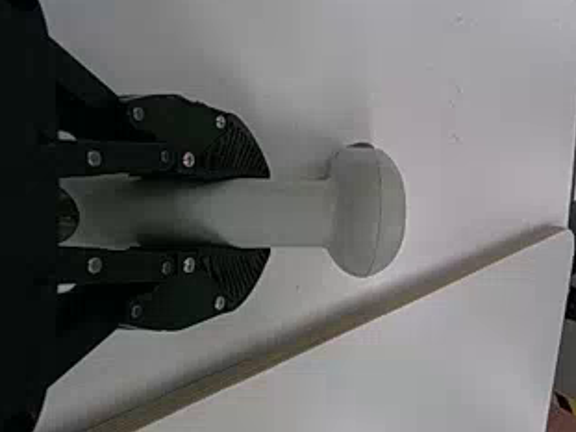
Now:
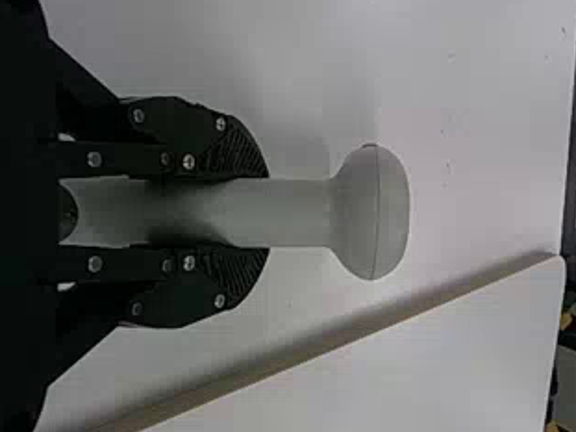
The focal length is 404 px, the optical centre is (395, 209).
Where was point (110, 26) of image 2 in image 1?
out of view
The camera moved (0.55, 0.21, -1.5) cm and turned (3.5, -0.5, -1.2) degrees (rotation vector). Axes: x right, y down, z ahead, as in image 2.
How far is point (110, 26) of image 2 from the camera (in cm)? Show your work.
Same point in image 1: out of view, so can't triangulate
Depth ≈ 17.9 cm
